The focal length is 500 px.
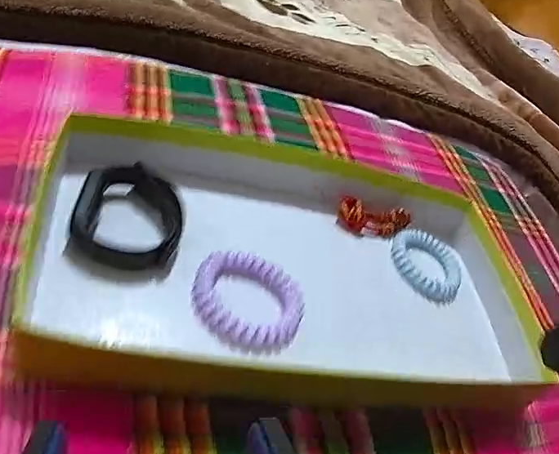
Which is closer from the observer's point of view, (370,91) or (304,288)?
(304,288)

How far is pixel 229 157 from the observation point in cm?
29.5

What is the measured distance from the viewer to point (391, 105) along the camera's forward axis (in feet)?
1.96

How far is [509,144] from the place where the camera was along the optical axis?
0.67 metres

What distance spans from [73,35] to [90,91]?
0.19m

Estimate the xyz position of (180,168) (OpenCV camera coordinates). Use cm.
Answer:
(-5.7, -3.5, 28.9)

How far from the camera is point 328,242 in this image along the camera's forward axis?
0.988ft

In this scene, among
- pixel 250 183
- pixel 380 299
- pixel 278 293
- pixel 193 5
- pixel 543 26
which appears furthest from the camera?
pixel 543 26

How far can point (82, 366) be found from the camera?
16.5 cm

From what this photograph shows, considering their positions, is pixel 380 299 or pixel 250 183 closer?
pixel 380 299

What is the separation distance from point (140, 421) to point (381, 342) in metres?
0.14

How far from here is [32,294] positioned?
0.19m

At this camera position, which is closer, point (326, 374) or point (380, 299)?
point (326, 374)

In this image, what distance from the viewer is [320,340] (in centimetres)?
24.1

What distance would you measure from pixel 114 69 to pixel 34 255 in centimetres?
22.3

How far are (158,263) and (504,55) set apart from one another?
1.24 meters

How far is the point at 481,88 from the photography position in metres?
1.06

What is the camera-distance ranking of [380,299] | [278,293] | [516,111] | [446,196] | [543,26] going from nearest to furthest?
[278,293], [380,299], [446,196], [516,111], [543,26]

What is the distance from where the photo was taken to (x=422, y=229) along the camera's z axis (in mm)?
354

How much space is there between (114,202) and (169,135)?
5.1 centimetres

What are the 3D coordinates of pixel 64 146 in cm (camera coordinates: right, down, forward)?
(-11.3, -4.6, 25.1)

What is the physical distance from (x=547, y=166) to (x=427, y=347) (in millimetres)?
580

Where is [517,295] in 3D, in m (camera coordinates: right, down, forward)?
(0.155, 0.037, 0.297)
